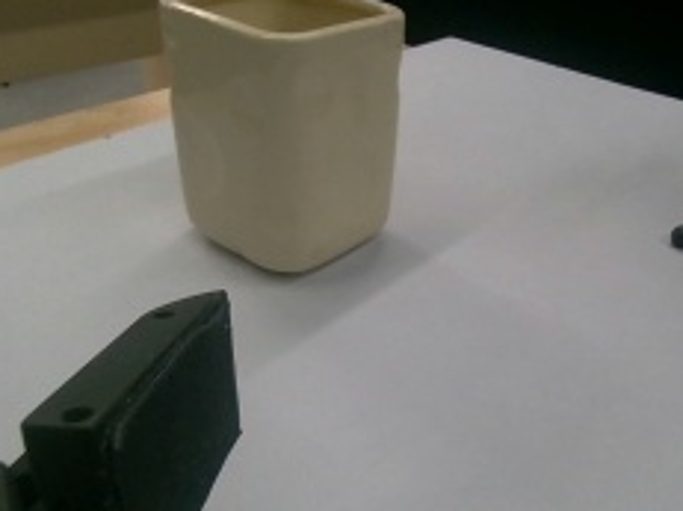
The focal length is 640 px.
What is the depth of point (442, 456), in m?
0.22
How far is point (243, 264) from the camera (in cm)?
30.4
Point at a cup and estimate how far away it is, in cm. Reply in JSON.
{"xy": [285, 48], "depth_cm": 23.2}
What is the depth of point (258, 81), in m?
0.24
